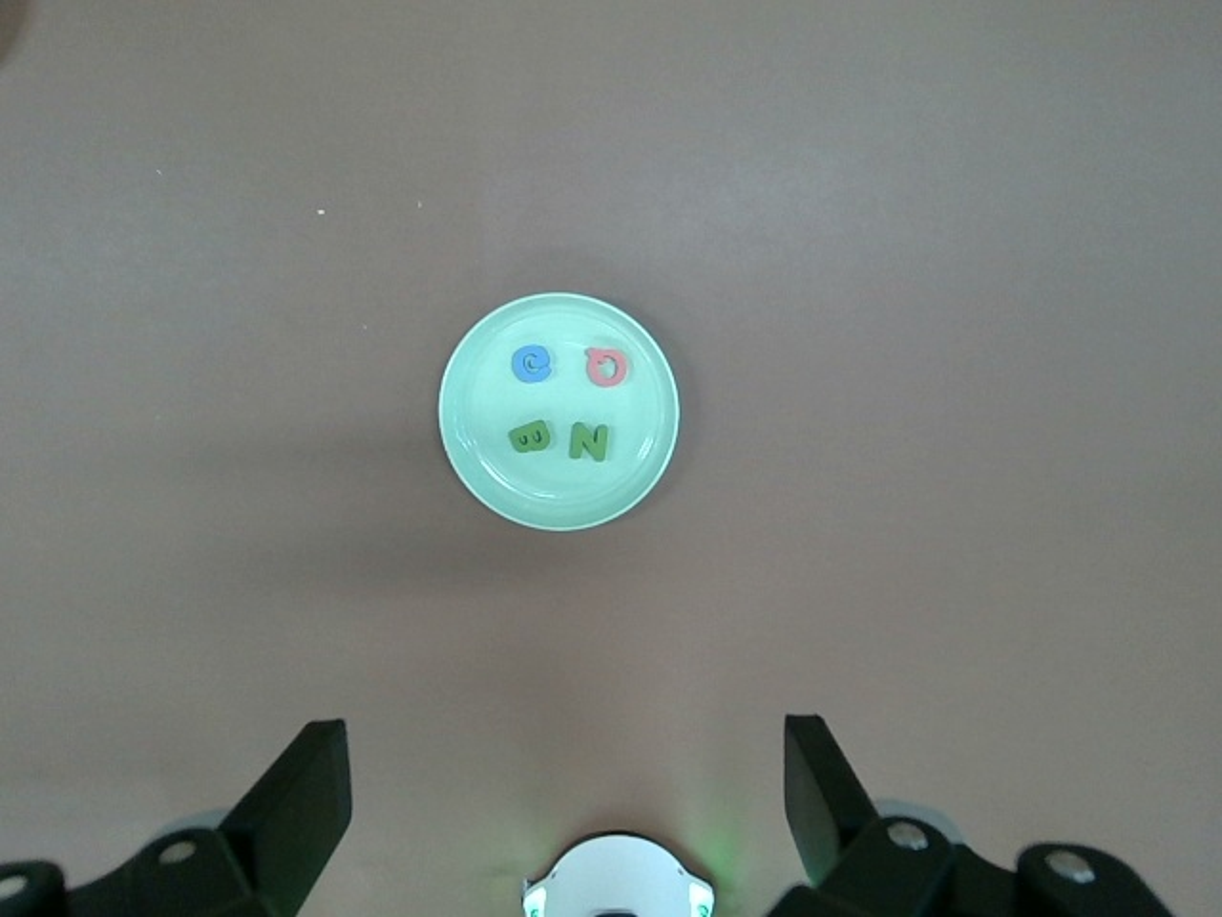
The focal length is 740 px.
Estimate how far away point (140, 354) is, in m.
0.63
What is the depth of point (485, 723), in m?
0.70
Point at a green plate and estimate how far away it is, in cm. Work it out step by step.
Location: (558, 409)
Endpoints: (474, 327), (643, 496)
Size in pixels = √((643 − 474)² + (496 − 327)²) = 239 px
Real size ≈ 19.7 cm
Distance from the camera = focal length × real size ÷ size in pixels = 740 × 19.7 ÷ 239 = 61.0 cm
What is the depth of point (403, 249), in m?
0.61
